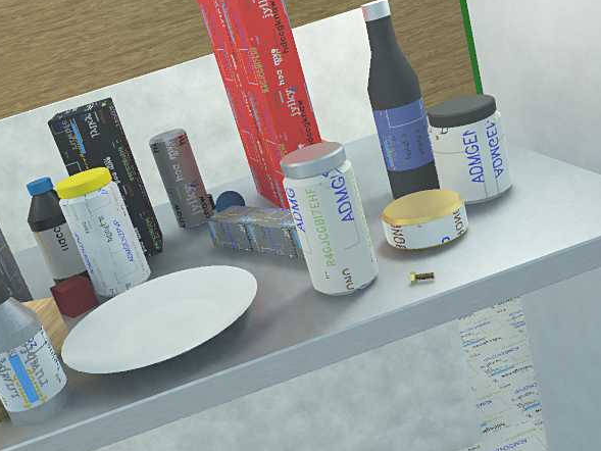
How far is the cube at pixel x=74, y=296 from the bottle at pixel x=17, y=355? Report lengths in meters. Tell me briefly.
Answer:
Best guess: 0.216 meters.
How far is the point at x=445, y=198 from the jar at pixel x=469, y=148? Report lengths in meters. Tell me briefly.
Answer:
Best guess: 0.070 meters.
How far is the point at x=82, y=287 from the point at x=357, y=49? Report lengths in meters. Tell me briefly.
Answer:
Best guess: 0.712 meters.
How far is the point at x=293, y=207 from the point at x=400, y=228? Report lengths in meters. Tell me briefly.
Answer:
Best guess: 0.123 meters.
How far is the point at x=254, y=311 from the point at x=41, y=402? Report lengths in meters. Tell me briefly.
Answer:
Best guess: 0.206 meters.
Do you think the bottle at pixel x=17, y=355 or the cube at pixel x=74, y=296 is closer to the camera? Tell me briefly.
Answer:
Looks like the bottle.
The point at x=357, y=49 or the jar at pixel x=469, y=148, farther from camera? Answer in a sentence.
Answer:
The farther one is the point at x=357, y=49.
what depth is the point at x=41, y=402 at
Report lengths in meters. Tell me briefly.
Answer:
Approximately 0.572 meters.
